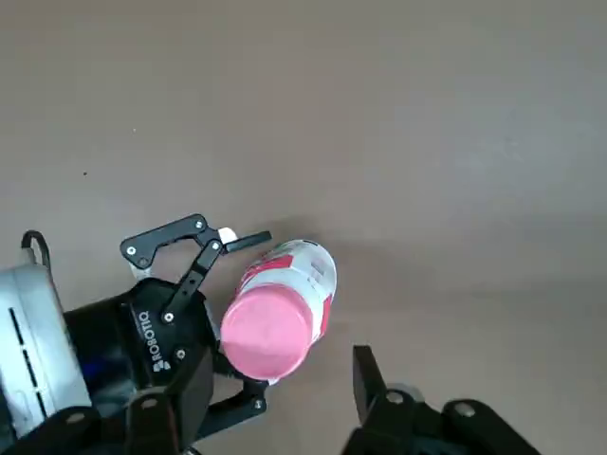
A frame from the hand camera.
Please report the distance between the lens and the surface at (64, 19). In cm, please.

About 36.7 cm.

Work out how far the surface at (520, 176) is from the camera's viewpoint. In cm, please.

About 33.9 cm.

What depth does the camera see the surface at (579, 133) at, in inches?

About 13.1 in.

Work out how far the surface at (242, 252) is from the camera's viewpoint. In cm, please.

About 35.8 cm.

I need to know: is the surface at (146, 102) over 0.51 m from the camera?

No.

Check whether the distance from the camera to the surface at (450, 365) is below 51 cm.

Yes.

